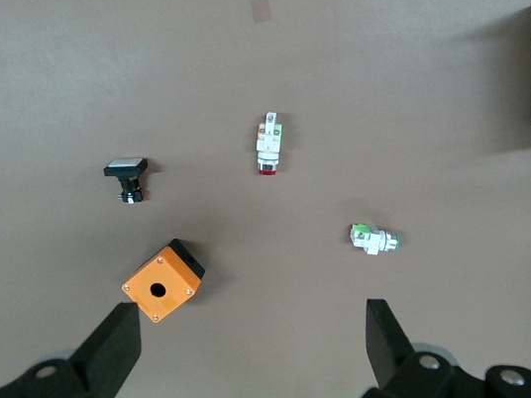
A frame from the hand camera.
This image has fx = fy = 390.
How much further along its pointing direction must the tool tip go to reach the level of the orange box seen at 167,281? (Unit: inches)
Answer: 13.5
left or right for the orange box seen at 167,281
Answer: left
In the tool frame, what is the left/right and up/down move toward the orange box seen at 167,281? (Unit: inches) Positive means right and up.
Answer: [-5.6, -5.0]
